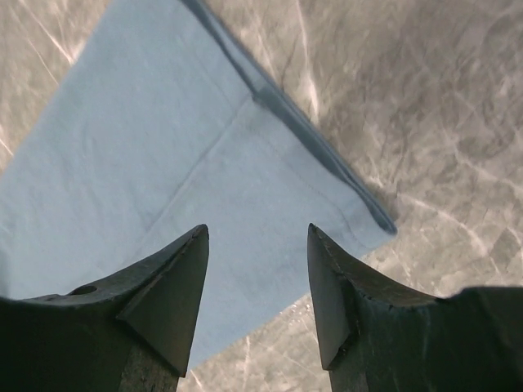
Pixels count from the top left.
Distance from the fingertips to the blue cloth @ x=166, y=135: 123 millimetres.
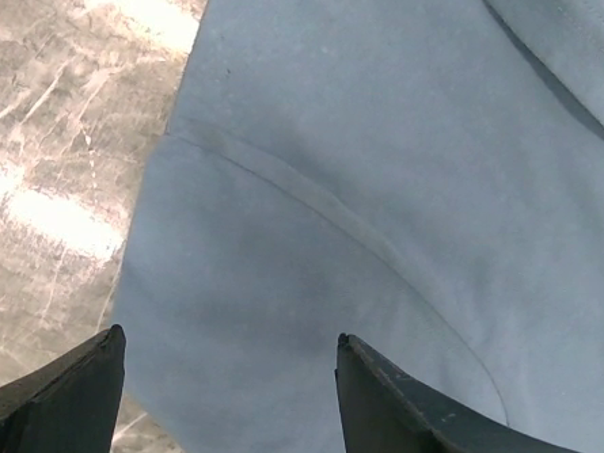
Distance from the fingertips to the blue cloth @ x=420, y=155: 123 millimetres.
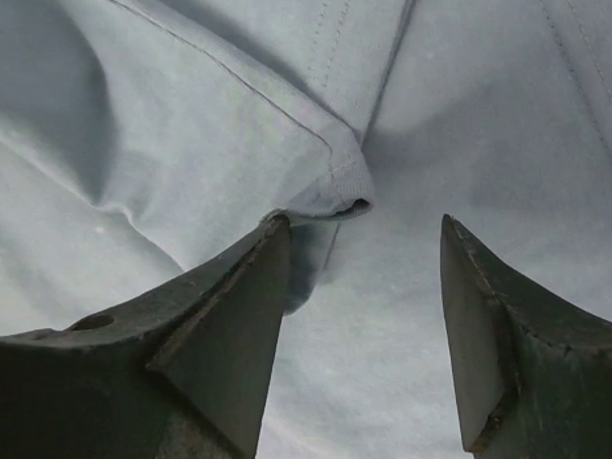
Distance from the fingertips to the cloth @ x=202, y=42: 81 millimetres.
